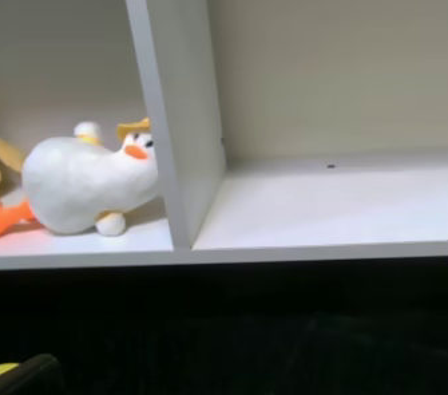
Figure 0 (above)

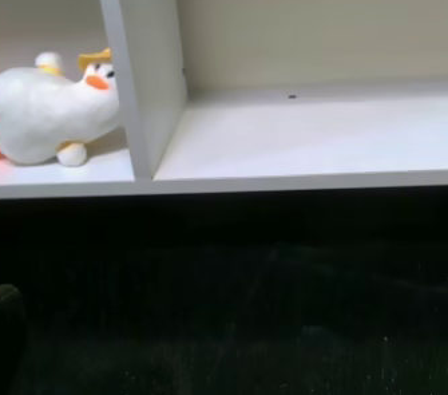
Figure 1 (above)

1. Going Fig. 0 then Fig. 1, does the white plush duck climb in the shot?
Yes.
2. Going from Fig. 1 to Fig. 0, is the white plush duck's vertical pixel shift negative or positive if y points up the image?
Negative.
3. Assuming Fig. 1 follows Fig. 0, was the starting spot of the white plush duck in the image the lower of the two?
Yes.
